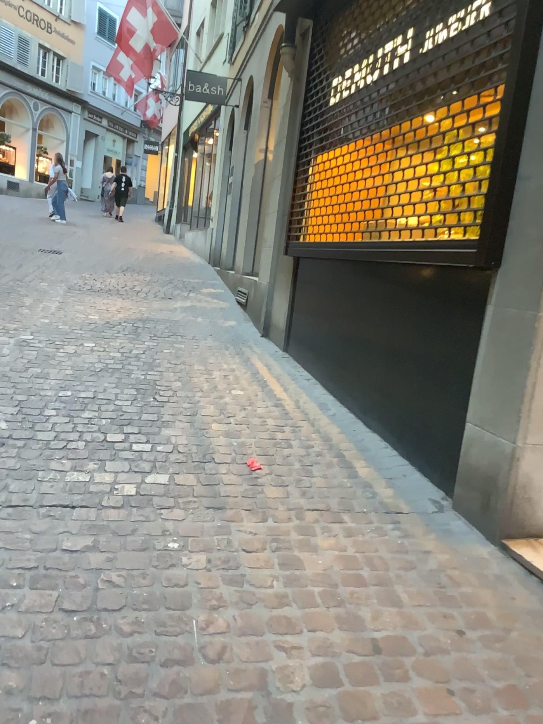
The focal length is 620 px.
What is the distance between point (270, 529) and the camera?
2.36 metres

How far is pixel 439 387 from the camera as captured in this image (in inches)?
114

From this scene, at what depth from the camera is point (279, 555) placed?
219 centimetres

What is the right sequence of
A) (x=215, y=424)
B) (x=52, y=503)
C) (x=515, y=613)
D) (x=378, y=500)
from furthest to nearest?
1. (x=215, y=424)
2. (x=378, y=500)
3. (x=52, y=503)
4. (x=515, y=613)

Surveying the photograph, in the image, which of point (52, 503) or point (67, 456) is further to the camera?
point (67, 456)

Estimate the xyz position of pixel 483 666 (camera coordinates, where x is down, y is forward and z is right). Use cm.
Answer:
(85, 175, 59)

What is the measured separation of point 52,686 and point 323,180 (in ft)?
11.8

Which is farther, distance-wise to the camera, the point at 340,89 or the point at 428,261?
the point at 340,89

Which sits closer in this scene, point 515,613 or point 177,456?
point 515,613

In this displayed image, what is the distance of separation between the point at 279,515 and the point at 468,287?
1.29m

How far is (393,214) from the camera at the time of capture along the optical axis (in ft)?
10.9

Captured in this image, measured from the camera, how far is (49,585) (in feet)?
6.10

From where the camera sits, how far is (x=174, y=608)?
1829 millimetres

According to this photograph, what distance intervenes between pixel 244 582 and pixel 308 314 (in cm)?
298

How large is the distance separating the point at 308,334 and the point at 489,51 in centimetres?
246

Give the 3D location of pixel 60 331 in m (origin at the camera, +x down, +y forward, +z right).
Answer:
(-0.24, 4.89, -1.66)

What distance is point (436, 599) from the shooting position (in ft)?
6.67

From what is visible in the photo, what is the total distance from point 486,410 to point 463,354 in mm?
333

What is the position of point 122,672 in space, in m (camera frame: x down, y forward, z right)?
(0.78, 1.56, -0.37)

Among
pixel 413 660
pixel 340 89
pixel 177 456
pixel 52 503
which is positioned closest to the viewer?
pixel 413 660

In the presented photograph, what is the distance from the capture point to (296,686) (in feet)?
5.23

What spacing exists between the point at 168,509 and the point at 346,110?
294 cm

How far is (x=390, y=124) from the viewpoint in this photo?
11.0 feet
